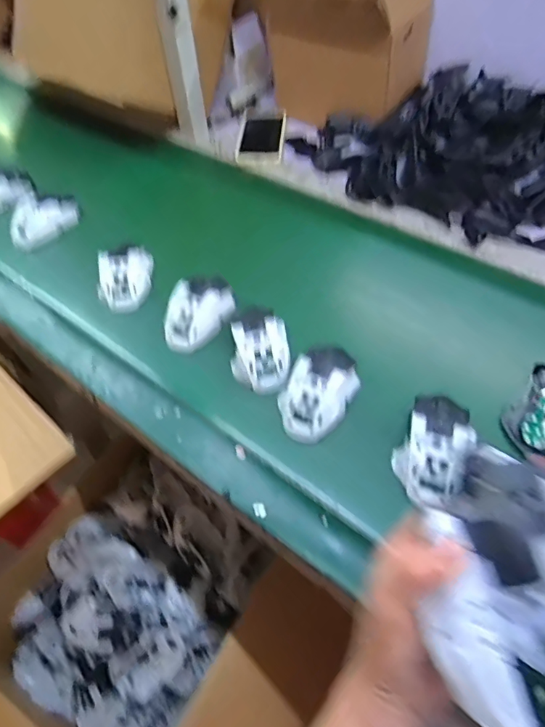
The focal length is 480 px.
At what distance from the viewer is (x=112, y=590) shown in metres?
0.75

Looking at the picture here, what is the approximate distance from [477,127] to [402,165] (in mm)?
135

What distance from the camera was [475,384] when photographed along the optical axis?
66.5cm

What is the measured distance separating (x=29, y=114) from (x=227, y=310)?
73.9 cm

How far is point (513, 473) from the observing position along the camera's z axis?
27.4 cm

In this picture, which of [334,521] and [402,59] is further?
[402,59]

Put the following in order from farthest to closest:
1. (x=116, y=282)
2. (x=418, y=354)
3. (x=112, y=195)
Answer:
(x=112, y=195)
(x=418, y=354)
(x=116, y=282)

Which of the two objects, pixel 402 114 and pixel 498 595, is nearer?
pixel 498 595

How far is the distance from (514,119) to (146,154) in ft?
2.01

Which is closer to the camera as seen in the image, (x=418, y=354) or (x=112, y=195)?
(x=418, y=354)

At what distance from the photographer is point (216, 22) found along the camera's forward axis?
835mm

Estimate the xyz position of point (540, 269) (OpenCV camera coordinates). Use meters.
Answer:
(0.344, -0.122, 0.621)

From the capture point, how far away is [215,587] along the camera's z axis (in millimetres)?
789

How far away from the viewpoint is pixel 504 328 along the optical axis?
0.60 m

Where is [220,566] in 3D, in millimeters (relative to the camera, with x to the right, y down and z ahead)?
(-85, 333, 792)

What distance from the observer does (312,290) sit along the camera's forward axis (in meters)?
0.72

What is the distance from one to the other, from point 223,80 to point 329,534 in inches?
34.52

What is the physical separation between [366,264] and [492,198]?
0.20m

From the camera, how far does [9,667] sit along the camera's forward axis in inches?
29.78

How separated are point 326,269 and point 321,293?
0.04 meters

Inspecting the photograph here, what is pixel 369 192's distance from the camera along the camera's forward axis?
0.72 meters

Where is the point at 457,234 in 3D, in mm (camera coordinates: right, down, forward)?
(255, -178, 662)

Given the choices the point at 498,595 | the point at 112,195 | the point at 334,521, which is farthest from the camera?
the point at 112,195
